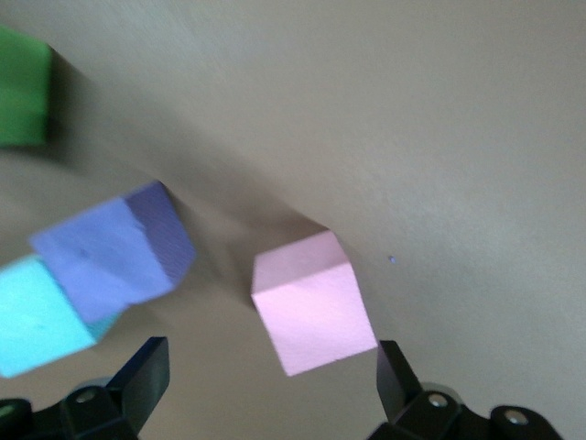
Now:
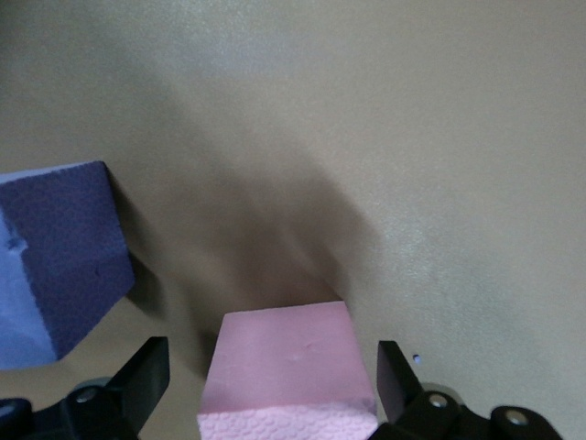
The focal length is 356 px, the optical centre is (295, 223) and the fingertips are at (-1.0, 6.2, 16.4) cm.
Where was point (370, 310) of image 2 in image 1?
[350, 232]
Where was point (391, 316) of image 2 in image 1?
[365, 233]
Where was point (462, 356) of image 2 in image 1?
[424, 251]
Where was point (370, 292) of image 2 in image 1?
[346, 220]
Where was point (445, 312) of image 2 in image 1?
[401, 221]
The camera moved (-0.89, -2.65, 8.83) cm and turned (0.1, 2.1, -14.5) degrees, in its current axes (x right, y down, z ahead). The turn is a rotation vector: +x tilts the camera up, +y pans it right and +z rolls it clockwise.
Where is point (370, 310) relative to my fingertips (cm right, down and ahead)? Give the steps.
In image 1: (350, 232)
Lens distortion: small
Corrected for the turn = (350, 232) rotated by (-0.1, -2.1, 14.5) degrees = (333, 244)
Shift in y = 244 − 310 = -66 px
Pixels from centre = 244 − 223 = 21 px
Depth = (focal length × move down − pixels from centre × move ahead) ÷ shift = (356 × (-2.65) − 21 × 8.83) ÷ (-66) = (-943.4 − 185.43) ÷ (-66) = -1128.83 ÷ (-66) = 17.1 cm
Right of the camera = (x − centre x) × depth ÷ focal length = (370 − 295) × 17.1 ÷ 356 = 3.6 cm
Down from the camera = (y − centre y) × depth ÷ focal length = (310 − 223) × 17.1 ÷ 356 = 4.2 cm
From the fingertips = (right, down, depth) − fingertips = (3.6, 4.2, 17.1) − (-1.0, 6.2, 16.4) = (4.6, -2.0, 0.7) cm
Between the fingers? no
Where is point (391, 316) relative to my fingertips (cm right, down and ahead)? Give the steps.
In image 1: (365, 233)
Lens distortion: small
Corrected for the turn = (365, 233) rotated by (-0.1, -2.1, 14.5) degrees = (347, 249)
Shift in y = 249 − 316 = -67 px
Pixels from centre = 249 − 223 = 26 px
Depth = (focal length × move down − pixels from centre × move ahead) ÷ shift = (356 × (-2.65) − 26 × 8.83) ÷ (-67) = (-943.4 − 229.58) ÷ (-67) = -1172.98 ÷ (-67) = 17.5 cm
Right of the camera = (x − centre x) × depth ÷ focal length = (391 − 295) × 17.5 ÷ 356 = 4.7 cm
Down from the camera = (y − centre y) × depth ÷ focal length = (316 − 223) × 17.5 ÷ 356 = 4.6 cm
From the fingertips = (right, down, depth) − fingertips = (4.7, 4.6, 17.5) − (-1.0, 6.2, 16.4) = (5.7, -1.6, 1.1) cm
Between the fingers? no
